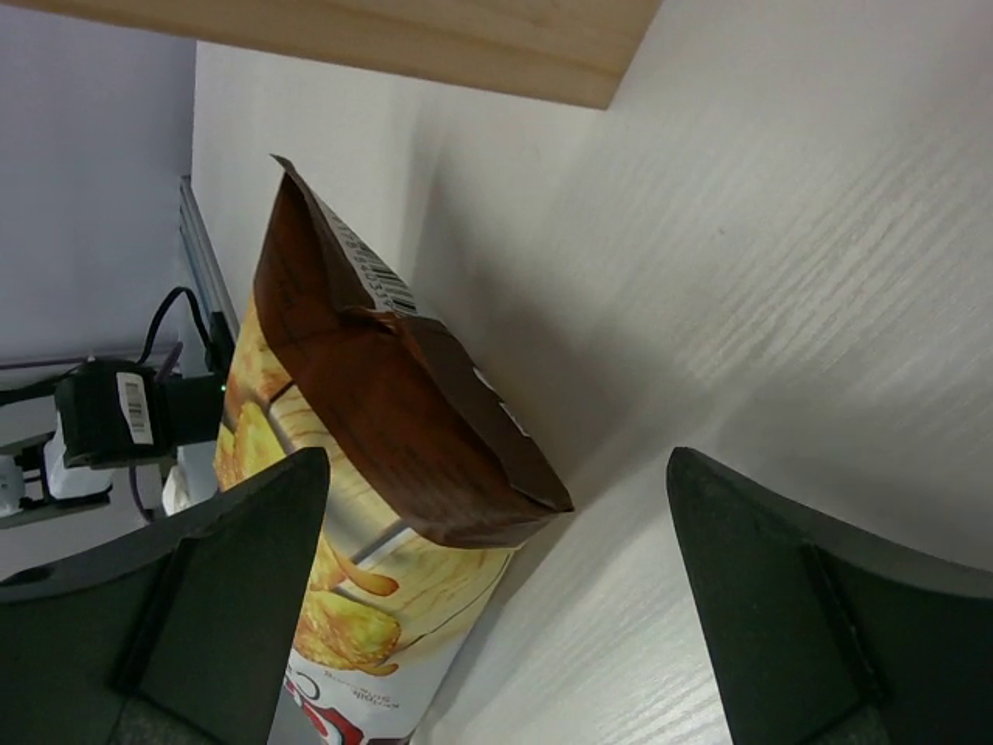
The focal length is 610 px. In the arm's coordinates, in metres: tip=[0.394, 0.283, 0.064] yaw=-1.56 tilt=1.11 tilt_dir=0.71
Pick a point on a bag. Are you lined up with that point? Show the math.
Bag: pixel (343, 368)
Going straight down, the gripper lands at: (644, 429)
Gap right in the image ≈ -0.069 m
Gap up in the image ≈ 0.018 m
Image right, in the arm's axes = (cos(yaw), sin(yaw)) = (cos(-1.56), sin(-1.56)) = (0.011, -1.000)
Image up, in the arm's axes = (-sin(yaw), cos(yaw)) = (1.000, 0.011)
Move = gap right × image right + gap up × image up = -0.069 × (0.011, -1.000) + 0.018 × (1.000, 0.011) = (0.017, 0.069) m
Target = tip + move = (0.394, 0.283) + (0.017, 0.069) = (0.411, 0.352) m
Length of the move = √(0.017² + 0.069²) = 0.071 m
Lined up (within 0.02 m)? 0.071 ≥ 0.02, so no
